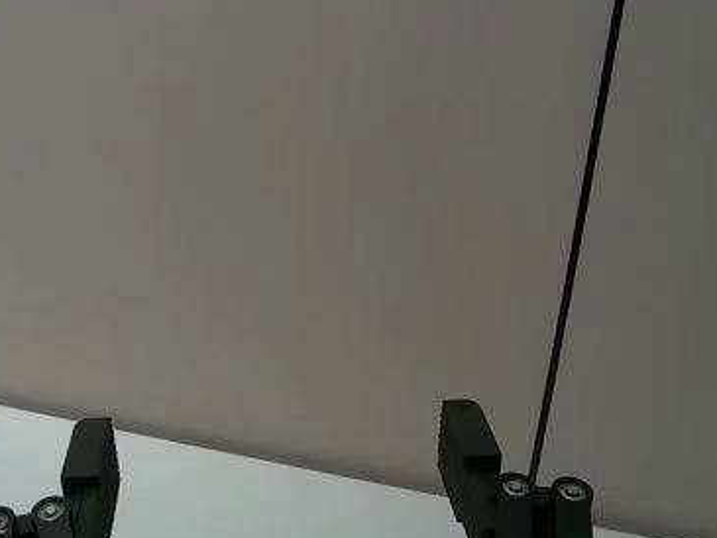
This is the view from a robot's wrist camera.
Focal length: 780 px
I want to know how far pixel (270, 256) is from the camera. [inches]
16.9
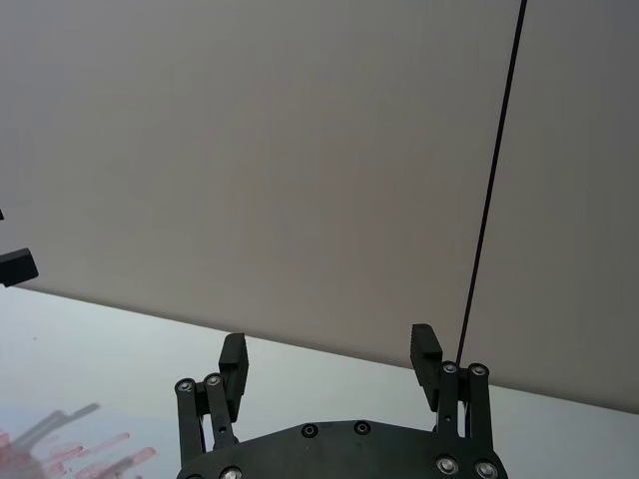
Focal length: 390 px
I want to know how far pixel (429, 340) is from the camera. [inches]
6.1
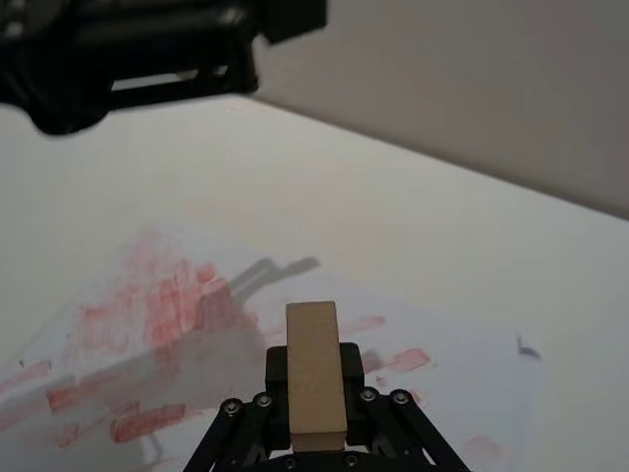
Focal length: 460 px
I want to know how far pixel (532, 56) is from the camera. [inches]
12.2
